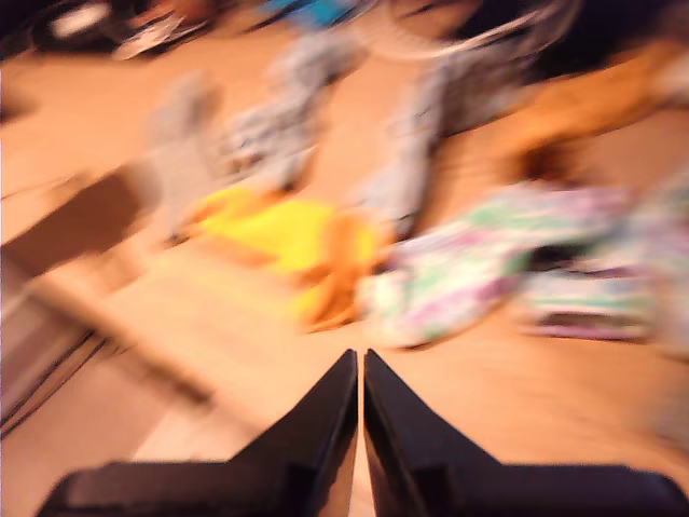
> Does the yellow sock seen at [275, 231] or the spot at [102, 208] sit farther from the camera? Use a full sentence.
Of the pair the yellow sock seen at [275, 231] and the spot at [102, 208], the one farther out is the spot at [102, 208].
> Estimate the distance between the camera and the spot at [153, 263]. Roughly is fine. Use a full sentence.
Relative to the camera, the spot at [153, 263] sits at a depth of 0.43 meters.
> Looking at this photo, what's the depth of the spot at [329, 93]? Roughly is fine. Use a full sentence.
The camera's distance to the spot at [329, 93] comes out to 0.53 meters.
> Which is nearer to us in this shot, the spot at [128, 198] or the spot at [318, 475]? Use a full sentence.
In the comparison between the spot at [128, 198] and the spot at [318, 475], the closer to the camera is the spot at [318, 475].
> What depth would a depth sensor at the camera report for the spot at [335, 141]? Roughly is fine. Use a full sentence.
The spot at [335, 141] is at a depth of 0.47 meters.
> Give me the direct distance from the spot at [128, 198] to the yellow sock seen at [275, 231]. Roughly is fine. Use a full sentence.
The actual distance between the spot at [128, 198] and the yellow sock seen at [275, 231] is close to 0.20 meters.
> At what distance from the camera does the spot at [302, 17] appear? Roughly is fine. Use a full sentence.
The camera depth at the spot at [302, 17] is 0.63 meters.
